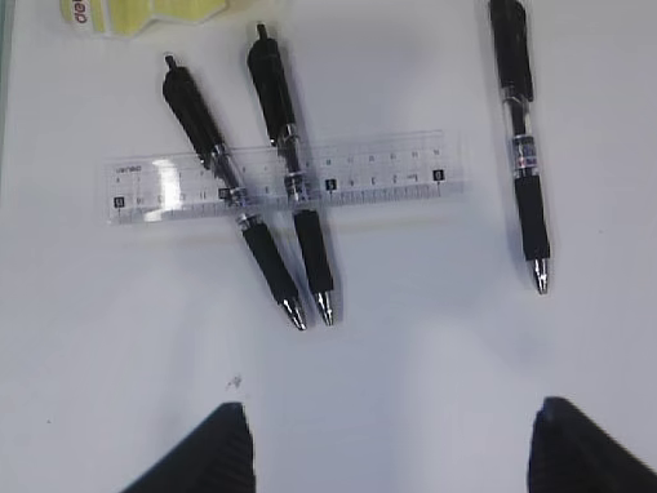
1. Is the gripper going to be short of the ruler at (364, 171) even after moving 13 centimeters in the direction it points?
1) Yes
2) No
1) Yes
